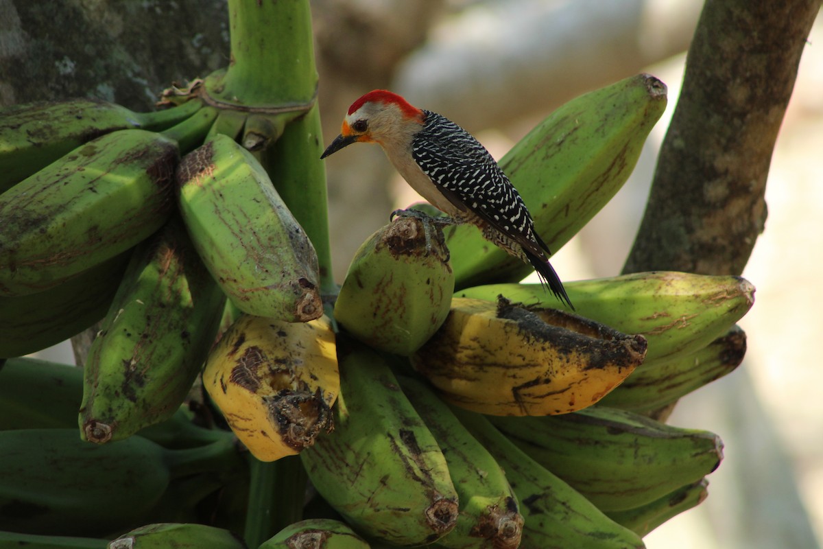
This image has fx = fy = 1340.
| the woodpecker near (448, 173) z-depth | 30.9 inches |
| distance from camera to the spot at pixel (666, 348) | 24.7 inches |
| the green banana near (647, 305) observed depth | 24.7 inches |
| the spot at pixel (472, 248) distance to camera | 27.2 inches |
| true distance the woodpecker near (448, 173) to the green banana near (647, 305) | 7.7 inches |
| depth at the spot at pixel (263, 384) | 21.0 inches |
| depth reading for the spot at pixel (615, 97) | 25.8 inches |
